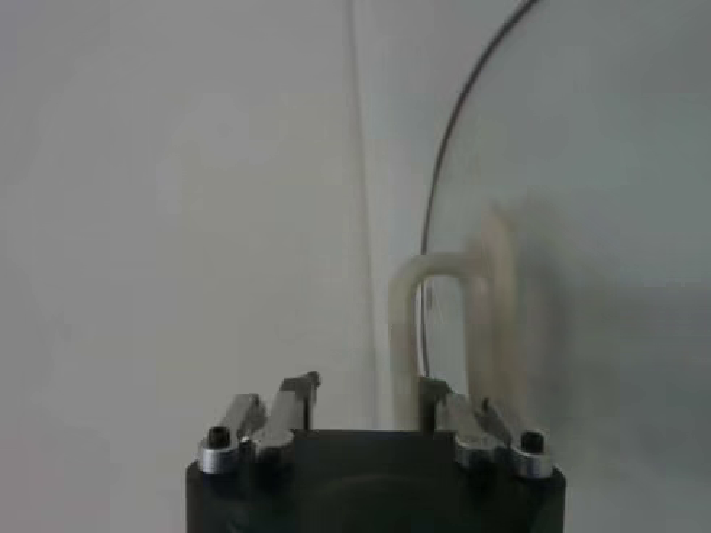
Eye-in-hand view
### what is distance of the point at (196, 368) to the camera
48.0 cm

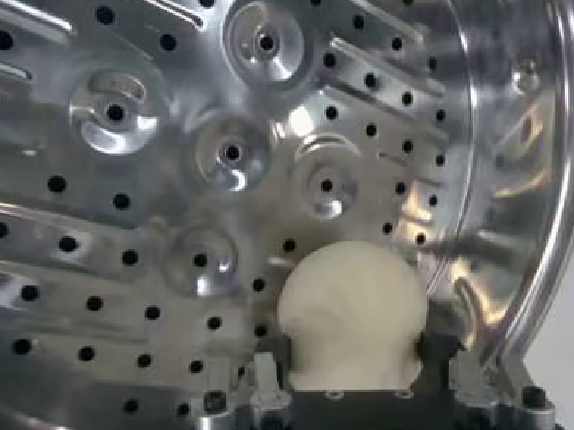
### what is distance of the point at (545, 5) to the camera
19.9 cm

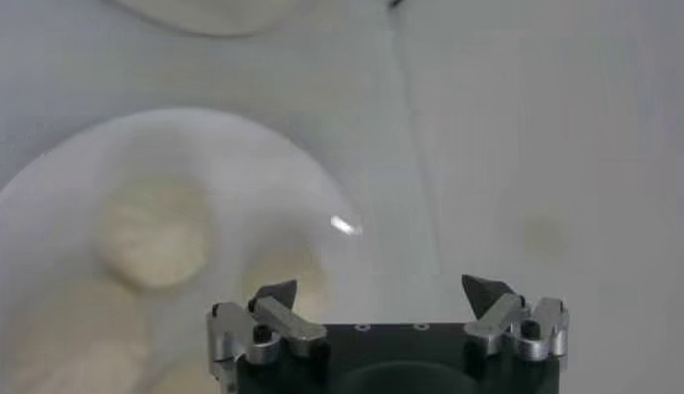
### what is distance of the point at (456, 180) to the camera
51.0 cm

